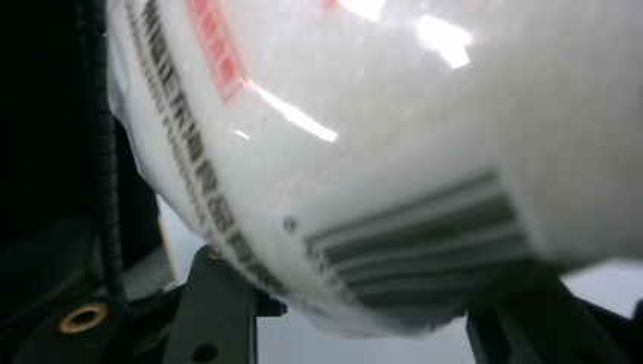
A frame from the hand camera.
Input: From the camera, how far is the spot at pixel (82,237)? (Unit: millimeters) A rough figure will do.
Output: Around 229 millimetres.
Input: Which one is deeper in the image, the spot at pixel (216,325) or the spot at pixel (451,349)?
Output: The spot at pixel (451,349).
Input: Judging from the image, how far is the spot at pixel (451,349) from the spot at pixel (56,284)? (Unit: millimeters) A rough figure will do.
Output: Around 229 millimetres.
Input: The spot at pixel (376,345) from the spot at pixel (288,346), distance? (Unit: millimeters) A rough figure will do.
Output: Around 55 millimetres.
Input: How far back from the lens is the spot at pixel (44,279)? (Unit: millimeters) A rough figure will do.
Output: Around 203 millimetres.
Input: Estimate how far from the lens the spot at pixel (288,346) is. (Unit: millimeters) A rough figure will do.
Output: Around 198 millimetres.
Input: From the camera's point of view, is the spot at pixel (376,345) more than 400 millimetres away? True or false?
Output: False.
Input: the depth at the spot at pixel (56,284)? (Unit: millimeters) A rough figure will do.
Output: Around 199 millimetres.
